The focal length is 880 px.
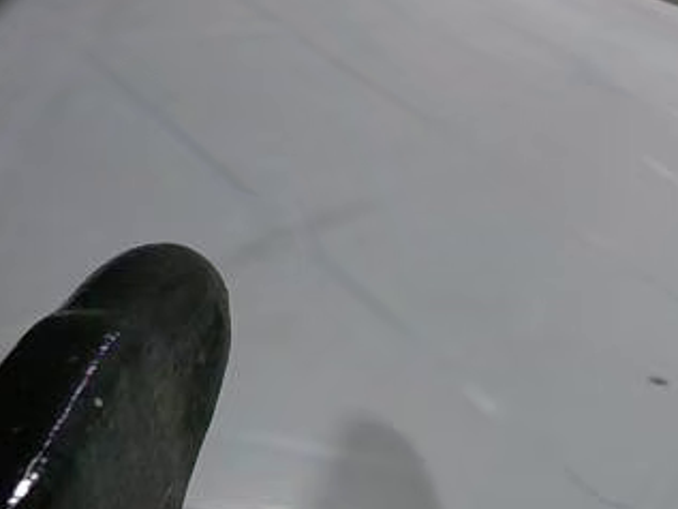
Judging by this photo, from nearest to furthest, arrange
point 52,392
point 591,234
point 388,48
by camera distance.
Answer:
point 52,392
point 591,234
point 388,48

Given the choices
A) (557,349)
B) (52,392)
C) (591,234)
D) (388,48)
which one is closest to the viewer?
(52,392)

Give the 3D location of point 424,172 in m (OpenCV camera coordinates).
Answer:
(0.030, -0.029, 0.301)

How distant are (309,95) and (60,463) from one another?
275mm

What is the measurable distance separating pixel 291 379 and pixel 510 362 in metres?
0.060

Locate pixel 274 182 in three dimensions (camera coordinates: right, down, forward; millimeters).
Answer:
(-18, -21, 258)

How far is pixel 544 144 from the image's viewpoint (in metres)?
0.368

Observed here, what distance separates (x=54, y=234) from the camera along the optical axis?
20.2cm

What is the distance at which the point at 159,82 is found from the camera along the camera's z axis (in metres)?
0.293

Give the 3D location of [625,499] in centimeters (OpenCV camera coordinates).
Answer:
(6.2, 5.3, 18.4)

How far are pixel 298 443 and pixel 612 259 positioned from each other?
159 mm

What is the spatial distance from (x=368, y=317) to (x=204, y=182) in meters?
0.064

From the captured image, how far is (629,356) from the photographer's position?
0.772 feet

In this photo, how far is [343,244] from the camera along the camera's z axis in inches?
9.40

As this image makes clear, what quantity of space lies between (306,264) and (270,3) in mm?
227

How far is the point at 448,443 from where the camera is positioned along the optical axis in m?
0.182

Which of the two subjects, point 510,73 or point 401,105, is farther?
point 510,73

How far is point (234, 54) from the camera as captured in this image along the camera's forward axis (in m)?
0.341

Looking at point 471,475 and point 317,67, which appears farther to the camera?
point 317,67

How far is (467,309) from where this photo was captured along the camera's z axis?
9.07 inches

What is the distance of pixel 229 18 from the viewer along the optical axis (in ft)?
1.232

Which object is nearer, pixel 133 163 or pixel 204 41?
pixel 133 163
